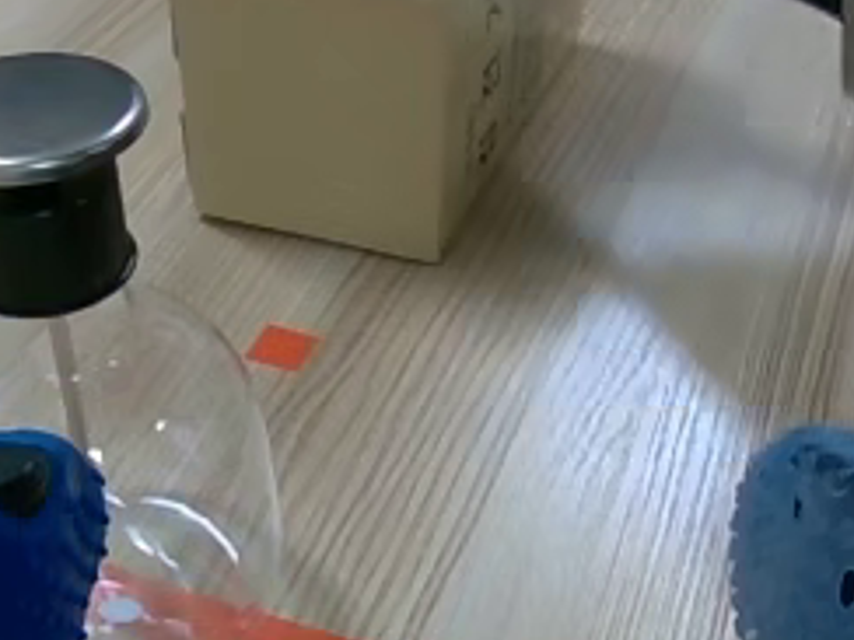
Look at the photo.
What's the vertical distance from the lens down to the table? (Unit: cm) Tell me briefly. The camera is at 29.5 centimeters.
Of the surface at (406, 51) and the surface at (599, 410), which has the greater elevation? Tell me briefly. It's the surface at (406, 51).
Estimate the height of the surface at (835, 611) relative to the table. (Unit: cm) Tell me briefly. Its height is 20.2 centimeters.
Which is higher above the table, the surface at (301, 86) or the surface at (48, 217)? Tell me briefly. It's the surface at (48, 217).
